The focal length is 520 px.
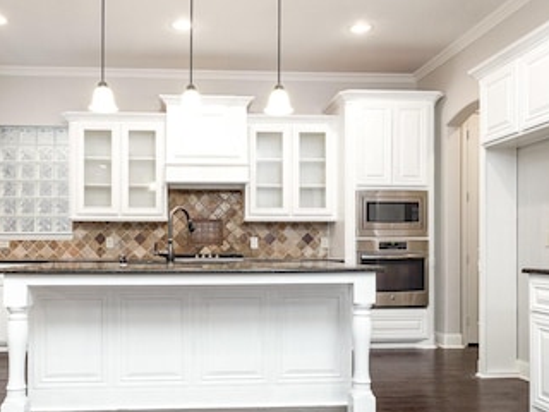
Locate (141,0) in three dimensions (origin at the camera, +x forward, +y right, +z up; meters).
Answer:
(4.14, -1.06, 1.59)

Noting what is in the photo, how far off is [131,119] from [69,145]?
710 millimetres

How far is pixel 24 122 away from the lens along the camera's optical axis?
18.1 ft

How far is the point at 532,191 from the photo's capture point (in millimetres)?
4217

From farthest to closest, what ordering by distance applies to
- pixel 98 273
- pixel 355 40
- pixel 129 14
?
pixel 355 40 → pixel 129 14 → pixel 98 273

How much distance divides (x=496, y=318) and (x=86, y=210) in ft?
12.7

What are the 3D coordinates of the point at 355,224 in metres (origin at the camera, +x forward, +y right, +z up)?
(5.27, 0.78, -0.19)

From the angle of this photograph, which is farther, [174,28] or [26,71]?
[26,71]

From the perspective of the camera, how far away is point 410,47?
5383 mm

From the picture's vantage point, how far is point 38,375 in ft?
9.75

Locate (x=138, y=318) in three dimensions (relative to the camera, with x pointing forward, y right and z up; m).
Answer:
(3.10, -0.85, -0.70)

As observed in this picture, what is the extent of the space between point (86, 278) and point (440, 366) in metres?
3.19

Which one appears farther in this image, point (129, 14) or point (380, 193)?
point (380, 193)

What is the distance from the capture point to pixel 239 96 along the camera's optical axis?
551 centimetres

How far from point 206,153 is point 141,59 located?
116 centimetres

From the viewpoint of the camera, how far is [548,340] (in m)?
3.05

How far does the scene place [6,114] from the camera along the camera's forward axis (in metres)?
5.48

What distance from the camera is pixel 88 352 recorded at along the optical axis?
304cm

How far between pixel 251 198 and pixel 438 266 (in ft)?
6.72

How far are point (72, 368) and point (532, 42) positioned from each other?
3639 mm

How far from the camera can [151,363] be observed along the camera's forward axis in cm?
312

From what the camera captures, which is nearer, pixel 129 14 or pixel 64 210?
pixel 129 14

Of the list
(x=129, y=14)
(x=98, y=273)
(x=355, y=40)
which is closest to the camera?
(x=98, y=273)
